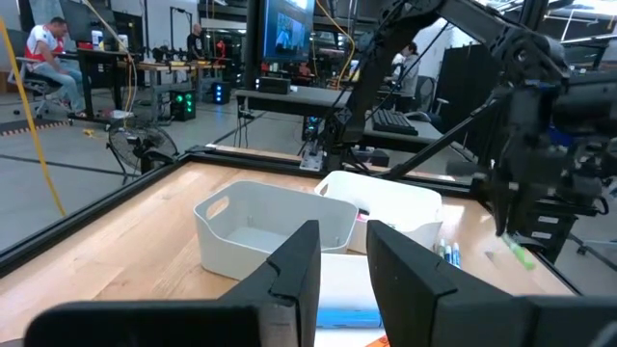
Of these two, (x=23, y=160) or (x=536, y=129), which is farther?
(x=23, y=160)

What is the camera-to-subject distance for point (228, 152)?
84.0 cm

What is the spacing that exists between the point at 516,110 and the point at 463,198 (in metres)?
0.384

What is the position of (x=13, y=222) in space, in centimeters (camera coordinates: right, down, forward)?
(-172.3, 26.4, 178.7)

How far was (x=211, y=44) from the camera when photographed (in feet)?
14.289

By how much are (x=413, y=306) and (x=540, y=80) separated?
44.3 centimetres

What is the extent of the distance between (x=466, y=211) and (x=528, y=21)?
1.345ft

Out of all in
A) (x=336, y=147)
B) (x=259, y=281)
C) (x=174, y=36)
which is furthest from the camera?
(x=174, y=36)

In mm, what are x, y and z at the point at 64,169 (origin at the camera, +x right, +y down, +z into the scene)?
(-2041, -61, 2552)

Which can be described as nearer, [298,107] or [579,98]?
[579,98]

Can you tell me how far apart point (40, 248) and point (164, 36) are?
14.933 feet

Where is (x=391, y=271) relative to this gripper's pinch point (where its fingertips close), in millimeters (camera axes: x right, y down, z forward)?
(11, 5, -30)

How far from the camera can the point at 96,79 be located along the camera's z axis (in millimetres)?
3570

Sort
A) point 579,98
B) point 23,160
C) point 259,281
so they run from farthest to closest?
1. point 23,160
2. point 579,98
3. point 259,281

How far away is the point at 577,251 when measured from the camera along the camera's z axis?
7.108 ft

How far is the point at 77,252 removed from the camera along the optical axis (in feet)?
1.315

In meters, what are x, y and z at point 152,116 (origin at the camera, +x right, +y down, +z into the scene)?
(-1.824, -0.697, 3.578)

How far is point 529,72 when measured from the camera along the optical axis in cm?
39.6

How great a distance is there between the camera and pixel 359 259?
0.326 meters

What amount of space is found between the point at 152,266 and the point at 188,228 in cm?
9.8

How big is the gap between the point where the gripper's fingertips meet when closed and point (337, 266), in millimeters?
229

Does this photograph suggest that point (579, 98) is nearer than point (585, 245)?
Yes

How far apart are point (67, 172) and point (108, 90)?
162.5 centimetres

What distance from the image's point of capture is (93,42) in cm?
351.4

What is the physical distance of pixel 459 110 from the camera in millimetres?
3750

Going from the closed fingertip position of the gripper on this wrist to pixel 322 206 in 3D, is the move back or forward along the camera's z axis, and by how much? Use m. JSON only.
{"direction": "forward", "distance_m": 0.358}

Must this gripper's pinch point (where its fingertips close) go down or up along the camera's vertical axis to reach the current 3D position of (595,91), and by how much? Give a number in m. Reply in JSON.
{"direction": "up", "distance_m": 0.118}
